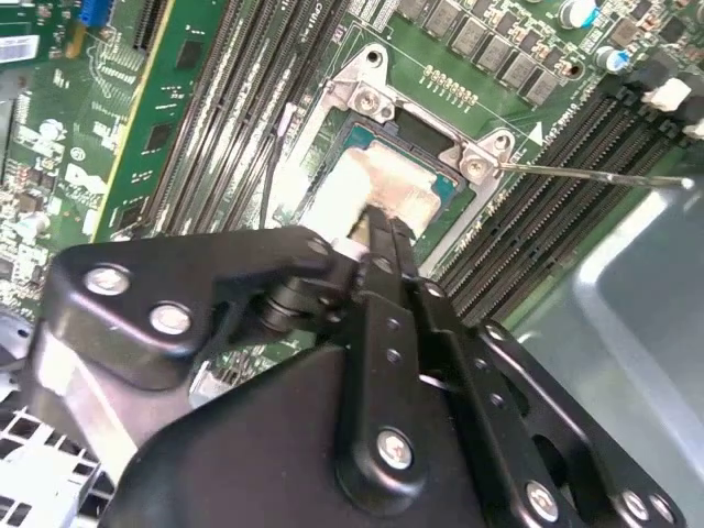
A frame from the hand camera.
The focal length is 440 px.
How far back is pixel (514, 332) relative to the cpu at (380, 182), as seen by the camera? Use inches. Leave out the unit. 1.6
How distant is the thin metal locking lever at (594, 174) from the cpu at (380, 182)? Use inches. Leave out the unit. 2.8
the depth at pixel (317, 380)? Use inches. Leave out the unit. 3.0
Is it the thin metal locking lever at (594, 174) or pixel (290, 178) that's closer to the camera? thin metal locking lever at (594, 174)
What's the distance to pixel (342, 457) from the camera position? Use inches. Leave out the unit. 2.4
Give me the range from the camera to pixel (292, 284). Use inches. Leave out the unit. 4.1
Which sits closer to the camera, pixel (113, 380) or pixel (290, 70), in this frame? pixel (113, 380)
